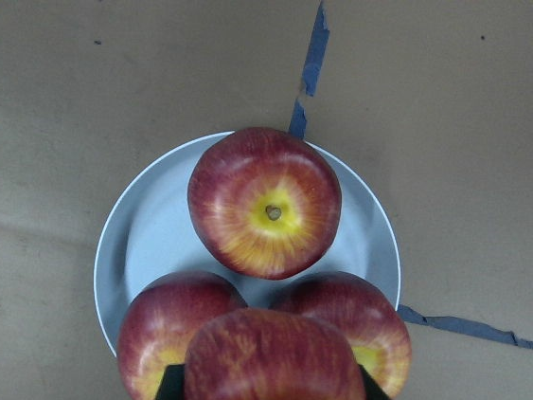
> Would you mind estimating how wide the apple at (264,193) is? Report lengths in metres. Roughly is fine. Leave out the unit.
0.08
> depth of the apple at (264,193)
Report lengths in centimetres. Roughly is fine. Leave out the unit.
20
